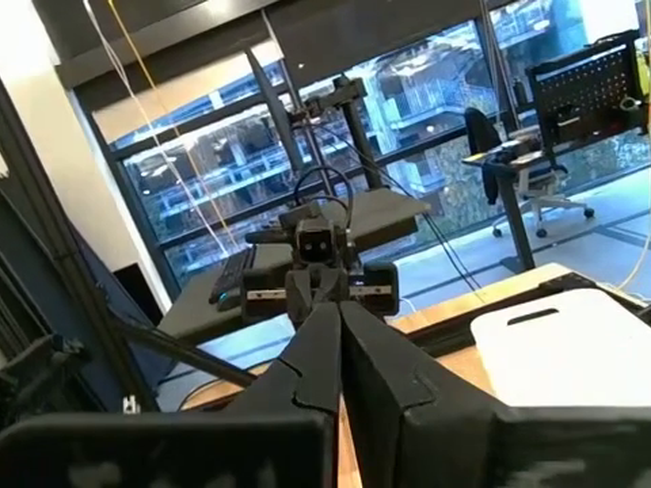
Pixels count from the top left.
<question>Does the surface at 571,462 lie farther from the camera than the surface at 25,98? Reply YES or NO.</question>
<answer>NO.</answer>
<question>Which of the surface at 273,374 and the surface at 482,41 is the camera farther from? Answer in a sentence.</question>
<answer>The surface at 482,41 is deeper.</answer>
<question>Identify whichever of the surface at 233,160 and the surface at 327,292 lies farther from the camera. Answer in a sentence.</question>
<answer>The surface at 233,160 is more distant.</answer>
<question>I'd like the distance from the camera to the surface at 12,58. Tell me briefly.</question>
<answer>2.98 meters.</answer>
